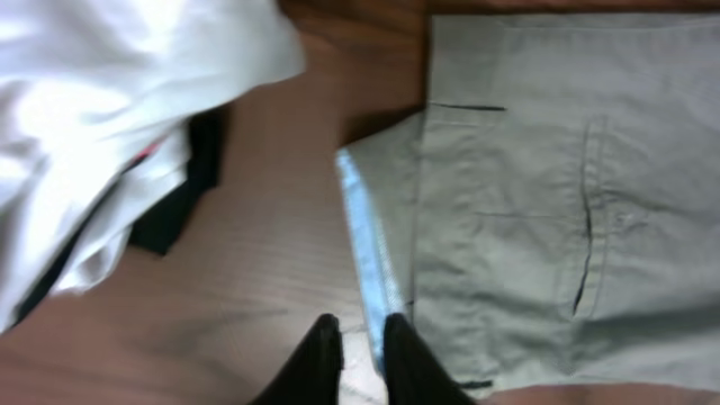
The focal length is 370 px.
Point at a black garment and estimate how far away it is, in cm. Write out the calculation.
Pixel: (159, 226)
Edge pixels: (151, 250), (229, 105)
Size in pixels = √((229 − 151)² + (250 − 105)²) = 165 px
True size ≈ 10.5 cm
Distance = focal length × true size / size in pixels = 370 × 10.5 / 165 = 23.5 cm
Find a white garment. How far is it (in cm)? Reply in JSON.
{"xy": [116, 65], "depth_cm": 10.6}
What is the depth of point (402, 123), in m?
0.245
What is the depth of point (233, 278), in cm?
25.7
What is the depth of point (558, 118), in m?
0.247
